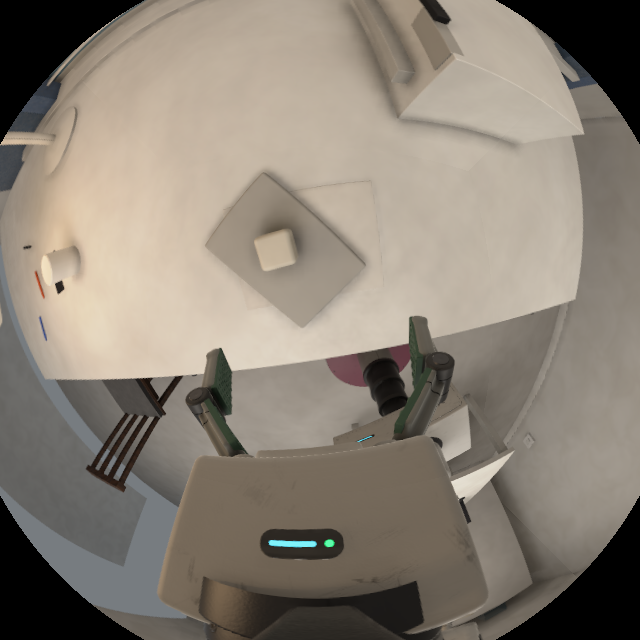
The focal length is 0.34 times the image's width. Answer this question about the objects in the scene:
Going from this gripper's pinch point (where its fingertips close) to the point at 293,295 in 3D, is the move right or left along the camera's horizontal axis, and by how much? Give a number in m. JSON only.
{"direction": "left", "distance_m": 0.047}

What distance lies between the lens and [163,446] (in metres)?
1.945

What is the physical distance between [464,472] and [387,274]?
1.501 m

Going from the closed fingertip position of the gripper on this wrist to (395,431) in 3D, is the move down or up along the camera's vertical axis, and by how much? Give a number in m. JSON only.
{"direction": "down", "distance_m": 0.024}

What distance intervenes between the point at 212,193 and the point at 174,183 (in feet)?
0.327

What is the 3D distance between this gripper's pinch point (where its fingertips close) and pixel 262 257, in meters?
0.221

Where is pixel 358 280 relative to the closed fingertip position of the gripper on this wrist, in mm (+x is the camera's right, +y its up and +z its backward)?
(78, 96, -258)

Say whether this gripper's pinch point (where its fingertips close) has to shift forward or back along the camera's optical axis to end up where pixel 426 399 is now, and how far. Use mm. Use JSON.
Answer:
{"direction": "back", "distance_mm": 72}

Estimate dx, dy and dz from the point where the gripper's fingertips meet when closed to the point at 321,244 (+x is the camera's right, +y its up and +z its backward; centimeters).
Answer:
(0.6, 15.3, -21.7)

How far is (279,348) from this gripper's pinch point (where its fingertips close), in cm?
33.4

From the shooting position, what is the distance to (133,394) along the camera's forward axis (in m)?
0.953

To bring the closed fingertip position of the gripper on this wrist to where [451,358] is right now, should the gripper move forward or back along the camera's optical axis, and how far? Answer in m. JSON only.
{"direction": "back", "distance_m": 0.060}

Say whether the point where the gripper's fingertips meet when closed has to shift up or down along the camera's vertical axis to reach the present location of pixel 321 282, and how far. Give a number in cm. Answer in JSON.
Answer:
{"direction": "up", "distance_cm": 8.9}

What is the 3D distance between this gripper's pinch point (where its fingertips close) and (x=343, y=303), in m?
0.290

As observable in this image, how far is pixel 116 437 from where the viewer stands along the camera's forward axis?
202.2 centimetres

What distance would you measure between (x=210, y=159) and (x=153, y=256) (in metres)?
0.241

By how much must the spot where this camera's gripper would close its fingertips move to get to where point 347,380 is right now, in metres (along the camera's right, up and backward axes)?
(0.152, -0.307, -0.995)

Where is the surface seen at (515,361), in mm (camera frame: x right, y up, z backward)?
(1917, -407, -1527)

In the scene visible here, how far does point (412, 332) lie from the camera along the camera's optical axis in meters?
0.131

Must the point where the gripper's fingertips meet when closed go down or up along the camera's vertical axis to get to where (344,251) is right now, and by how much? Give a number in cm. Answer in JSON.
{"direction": "up", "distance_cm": 14.3}
